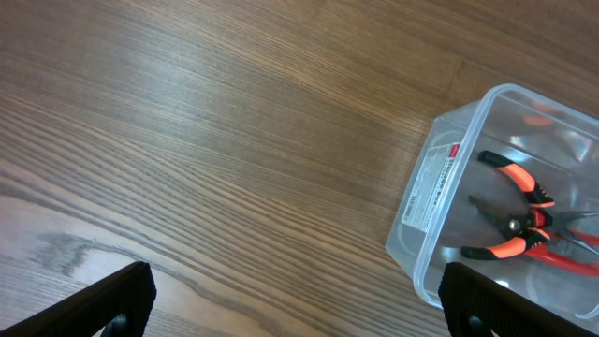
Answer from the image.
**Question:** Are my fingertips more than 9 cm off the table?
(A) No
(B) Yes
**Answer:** B

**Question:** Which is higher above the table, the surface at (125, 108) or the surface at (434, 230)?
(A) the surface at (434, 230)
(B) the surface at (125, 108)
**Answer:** A

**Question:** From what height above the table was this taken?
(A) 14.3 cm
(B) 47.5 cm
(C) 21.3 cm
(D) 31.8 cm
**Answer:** D

